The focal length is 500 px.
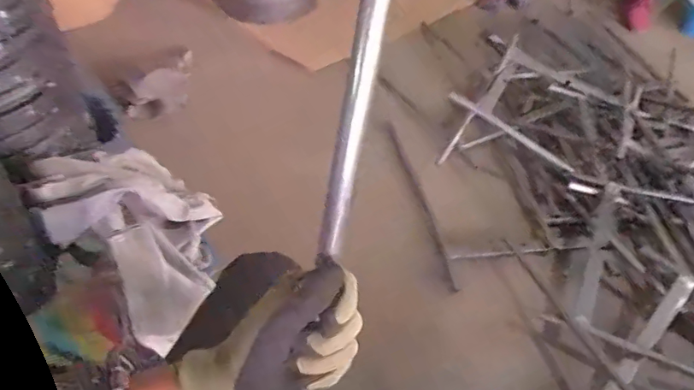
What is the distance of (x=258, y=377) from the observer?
0.375 m

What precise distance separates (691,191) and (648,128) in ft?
0.938

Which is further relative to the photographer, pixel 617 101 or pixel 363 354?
pixel 617 101

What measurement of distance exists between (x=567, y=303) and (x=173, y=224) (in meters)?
0.939

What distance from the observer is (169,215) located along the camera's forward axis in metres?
1.041

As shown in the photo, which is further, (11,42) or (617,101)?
(617,101)

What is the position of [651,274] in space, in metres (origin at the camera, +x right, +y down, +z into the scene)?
(0.685, 0.180, 1.127)

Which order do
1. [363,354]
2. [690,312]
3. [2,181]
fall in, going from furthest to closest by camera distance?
[363,354] → [690,312] → [2,181]

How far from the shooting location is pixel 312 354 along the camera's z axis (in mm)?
363

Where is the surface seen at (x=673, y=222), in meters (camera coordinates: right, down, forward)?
(0.788, 0.067, 1.212)

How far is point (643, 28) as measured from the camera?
193.7 centimetres

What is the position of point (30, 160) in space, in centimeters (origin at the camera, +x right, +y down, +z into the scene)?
(-64.1, -7.0, 101.4)

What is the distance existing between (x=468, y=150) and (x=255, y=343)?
1.195 metres

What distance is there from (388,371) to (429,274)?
10.26 inches

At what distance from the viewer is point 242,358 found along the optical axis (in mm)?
374

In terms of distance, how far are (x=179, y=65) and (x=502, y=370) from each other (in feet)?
4.759

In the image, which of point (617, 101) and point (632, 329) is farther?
point (617, 101)

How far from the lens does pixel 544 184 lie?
1442 millimetres

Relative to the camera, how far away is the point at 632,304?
1.141 meters

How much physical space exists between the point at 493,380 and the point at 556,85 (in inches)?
35.00

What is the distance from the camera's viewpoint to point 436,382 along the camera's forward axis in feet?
3.865

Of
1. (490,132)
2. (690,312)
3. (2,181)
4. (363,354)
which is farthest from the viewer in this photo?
(490,132)

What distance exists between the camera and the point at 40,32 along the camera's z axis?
3.313 feet
